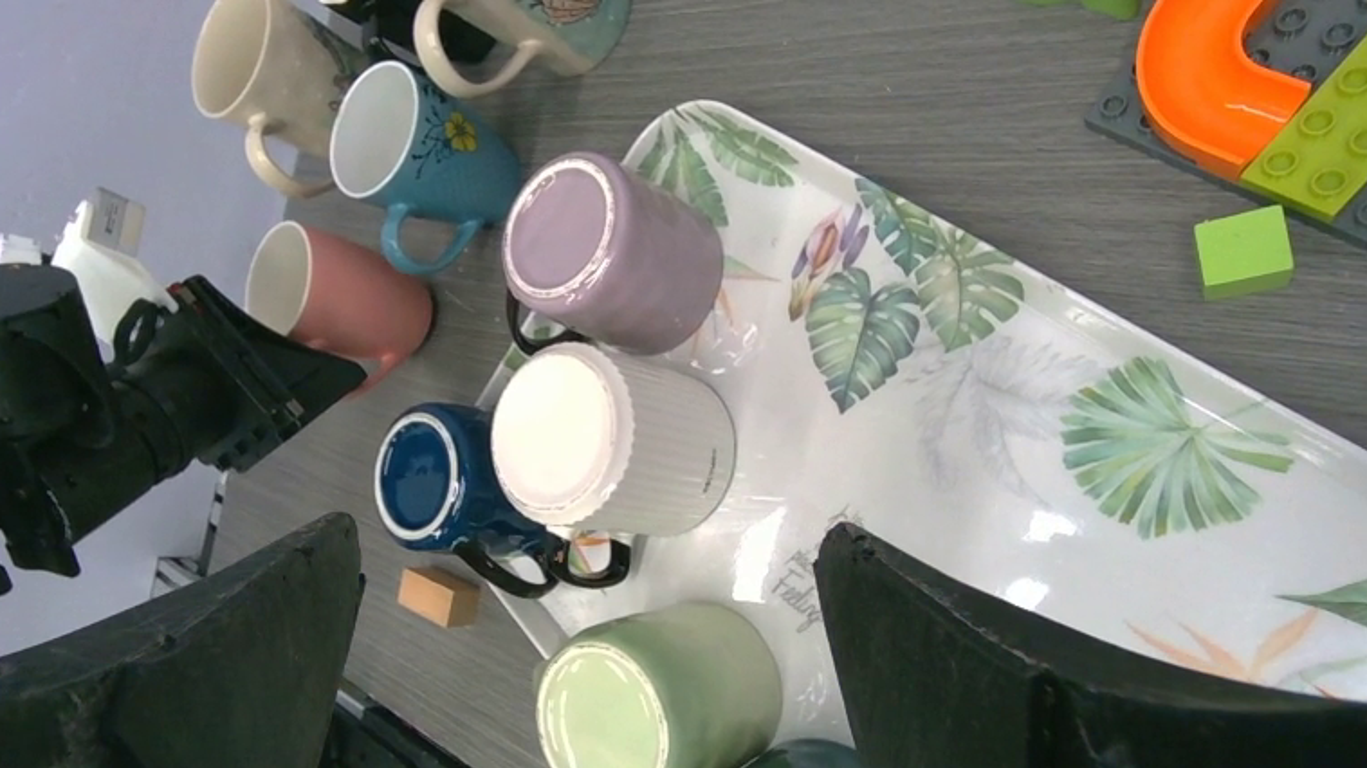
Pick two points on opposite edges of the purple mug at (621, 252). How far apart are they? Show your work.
Real size ≈ 11.5 cm
Edge pixels: (503, 251), (722, 254)
Size in pixels = √((722 - 503)² + (254 - 251)²) = 219 px
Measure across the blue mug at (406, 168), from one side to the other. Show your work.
Real size ≈ 8.5 cm
Edge pixels: (369, 201), (473, 112)
Size in pixels = √((473 - 369)² + (201 - 112)²) = 137 px
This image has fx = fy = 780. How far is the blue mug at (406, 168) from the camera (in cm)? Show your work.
Depth = focal length · real size / size in pixels = 780 · 8.5 / 137 = 48.4 cm
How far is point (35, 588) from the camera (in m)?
0.690
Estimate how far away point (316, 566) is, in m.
0.125
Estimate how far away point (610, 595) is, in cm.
44.4
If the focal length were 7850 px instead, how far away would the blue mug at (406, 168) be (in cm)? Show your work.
Depth = focal length · real size / size in pixels = 7850 · 8.5 / 137 = 487.0 cm
